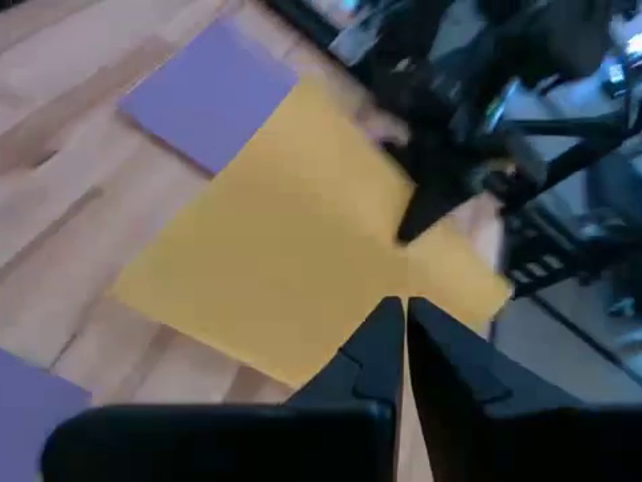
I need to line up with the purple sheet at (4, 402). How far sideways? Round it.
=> 0.29 m to the left
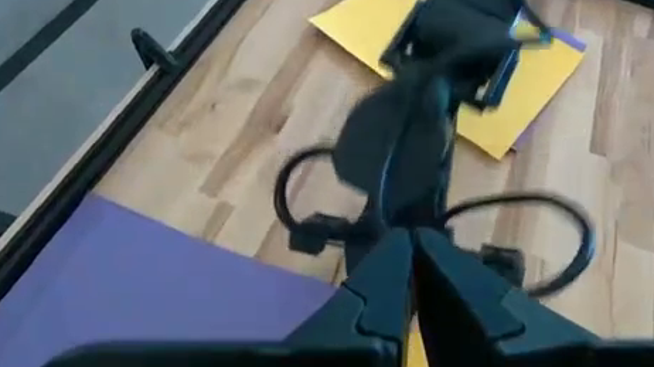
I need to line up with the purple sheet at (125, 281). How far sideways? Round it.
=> 0.25 m to the left
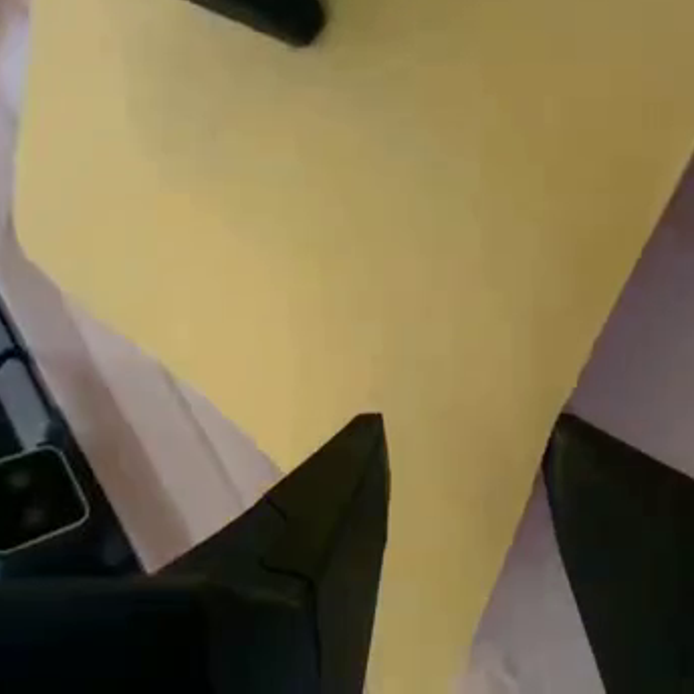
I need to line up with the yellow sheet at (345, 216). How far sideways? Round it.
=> 0.03 m to the left
